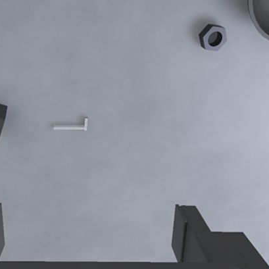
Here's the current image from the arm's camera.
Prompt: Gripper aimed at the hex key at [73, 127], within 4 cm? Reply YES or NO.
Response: YES

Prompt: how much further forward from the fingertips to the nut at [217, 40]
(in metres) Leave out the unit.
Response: 0.161

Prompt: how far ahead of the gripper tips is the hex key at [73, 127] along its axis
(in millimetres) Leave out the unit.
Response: 165

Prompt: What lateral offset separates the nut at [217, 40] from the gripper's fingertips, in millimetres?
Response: right by 111

